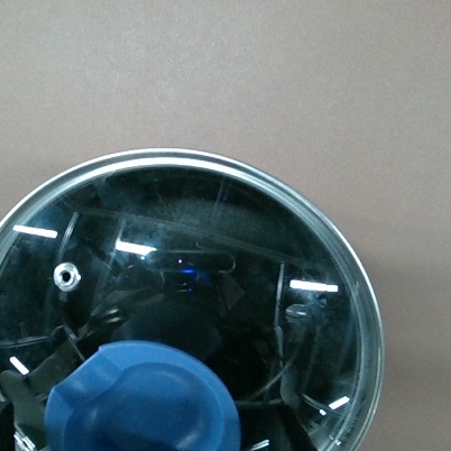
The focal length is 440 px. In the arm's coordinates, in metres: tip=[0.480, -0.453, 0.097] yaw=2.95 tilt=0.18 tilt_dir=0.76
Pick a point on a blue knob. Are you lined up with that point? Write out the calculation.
Blue knob: at (143, 422)
Where the gripper would land: (143, 412)
Error right in the image ≈ 0.004 m
Error up in the image ≈ 0.014 m (as if seen from straight overhead; perspective puts the point's pixel below the landing spot)
Image right, in the arm's axes = (cos(yaw), sin(yaw)) = (cos(2.95), sin(2.95)) = (-0.982, 0.190)
Image up, in the arm's axes = (-sin(yaw), cos(yaw)) = (-0.190, -0.982)
Move = error right × image right + error up × image up = 0.004 × (-0.982, 0.190) + 0.014 × (-0.190, -0.982) = (-0.007, -0.013) m
Goal = tip + move = (0.480, -0.453) + (-0.007, -0.013) = (0.473, -0.466) m
Length of the move = √((-0.007)² + (-0.013)²) = 0.015 m
Lined up (within 0.02 m)? 0.015 < 0.02, so yes
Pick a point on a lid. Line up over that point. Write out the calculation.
Lid: at (183, 249)
Where the gripper would land: (143, 412)
Error right in the image ≈ 0.013 m
Error up in the image ≈ 0.058 m
Image right, in the arm's axes = (cos(yaw), sin(yaw)) = (cos(2.95), sin(2.95)) = (-0.982, 0.190)
Image up, in the arm's axes = (-sin(yaw), cos(yaw)) = (-0.190, -0.982)
Move = error right × image right + error up × image up = 0.013 × (-0.982, 0.190) + 0.058 × (-0.190, -0.982) = (-0.024, -0.054) m
Goal = tip + move = (0.480, -0.453) + (-0.024, -0.054) = (0.456, -0.507) m
Length of the move = √((-0.024)² + (-0.054)²) = 0.059 m
Lined up already (within 0.02 m)? 0.059 ≥ 0.02, so no
